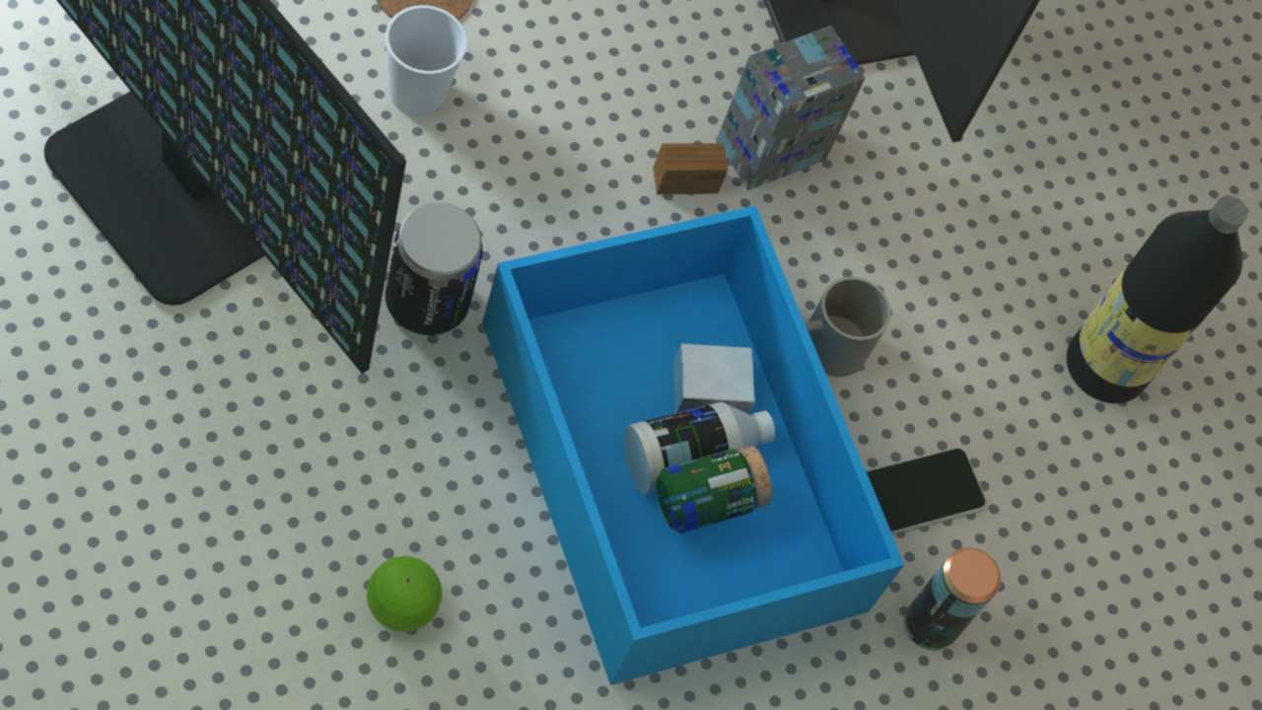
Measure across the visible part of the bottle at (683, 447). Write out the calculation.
True span ≈ 14.4 cm
Endpoints: (626, 462), (773, 425)
Span in pixels = √((773 − 626)² + (462 − 425)²) = 152 px
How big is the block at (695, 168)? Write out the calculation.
True span ≈ 7.4 cm
Endpoints: (653, 168), (727, 168)
Span in pixels = 727 − 653 = 74 px
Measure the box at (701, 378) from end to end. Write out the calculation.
True span ≈ 7.5 cm
Endpoints: (673, 378), (752, 379)
Span in pixels = √((752 − 673)² + (379 − 378)²) = 79 px
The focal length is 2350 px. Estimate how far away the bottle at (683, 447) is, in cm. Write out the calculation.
Depth = focal length × true span ÷ span in pixels = 2350 × 14.4 ÷ 152 = 222.6 cm
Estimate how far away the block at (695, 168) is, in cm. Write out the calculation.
Depth = focal length × true span ÷ span in pixels = 2350 × 7.4 ÷ 74 = 235.0 cm
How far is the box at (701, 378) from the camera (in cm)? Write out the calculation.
Depth = focal length × true span ÷ span in pixels = 2350 × 7.5 ÷ 79 = 223.1 cm
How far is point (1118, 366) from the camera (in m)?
2.283
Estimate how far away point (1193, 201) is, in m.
2.477
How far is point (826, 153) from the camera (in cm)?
240.1
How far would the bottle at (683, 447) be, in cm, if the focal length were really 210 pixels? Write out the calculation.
Depth = focal length × true span ÷ span in pixels = 210 × 14.4 ÷ 152 = 19.9 cm
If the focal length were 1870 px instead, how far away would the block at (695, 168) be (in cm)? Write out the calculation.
Depth = focal length × true span ÷ span in pixels = 1870 × 7.4 ÷ 74 = 187.0 cm
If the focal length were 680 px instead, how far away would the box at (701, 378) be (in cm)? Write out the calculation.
Depth = focal length × true span ÷ span in pixels = 680 × 7.5 ÷ 79 = 64.6 cm
